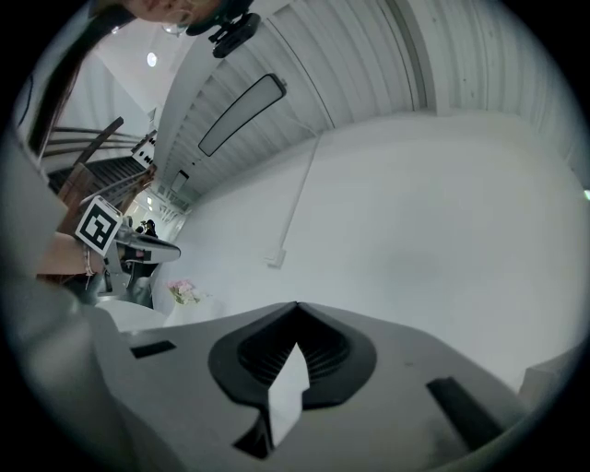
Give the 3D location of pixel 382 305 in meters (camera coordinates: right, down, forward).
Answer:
(0.260, 0.224, 0.353)

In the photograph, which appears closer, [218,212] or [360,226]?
[360,226]

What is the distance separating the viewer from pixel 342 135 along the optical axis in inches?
39.22

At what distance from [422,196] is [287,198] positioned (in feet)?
2.413

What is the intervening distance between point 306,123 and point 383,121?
28.67 inches

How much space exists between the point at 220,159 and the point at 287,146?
3.881 ft

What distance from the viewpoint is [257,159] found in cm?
178.8

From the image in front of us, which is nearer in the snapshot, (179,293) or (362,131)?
(179,293)

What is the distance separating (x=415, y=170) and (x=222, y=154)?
2312 millimetres

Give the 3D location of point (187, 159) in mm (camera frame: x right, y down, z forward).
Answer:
(-2038, -1366, 2029)

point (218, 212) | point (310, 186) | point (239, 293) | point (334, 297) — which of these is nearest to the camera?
point (334, 297)

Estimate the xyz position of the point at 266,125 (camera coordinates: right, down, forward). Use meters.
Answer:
(-0.325, -1.170, 1.297)

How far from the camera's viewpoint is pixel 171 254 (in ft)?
0.661

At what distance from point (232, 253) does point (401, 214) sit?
0.983 m

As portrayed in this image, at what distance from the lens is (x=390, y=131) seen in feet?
2.388

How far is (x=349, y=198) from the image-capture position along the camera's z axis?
627mm

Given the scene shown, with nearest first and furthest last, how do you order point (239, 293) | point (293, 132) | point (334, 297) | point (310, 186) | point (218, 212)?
point (334, 297), point (239, 293), point (310, 186), point (293, 132), point (218, 212)

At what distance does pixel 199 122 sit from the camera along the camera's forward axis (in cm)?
133.8

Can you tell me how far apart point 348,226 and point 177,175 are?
9.636 ft

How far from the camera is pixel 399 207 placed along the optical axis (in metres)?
0.473

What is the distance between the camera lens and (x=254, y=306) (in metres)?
0.591

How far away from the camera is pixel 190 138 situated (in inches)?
63.27

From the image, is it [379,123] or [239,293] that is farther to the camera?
[379,123]
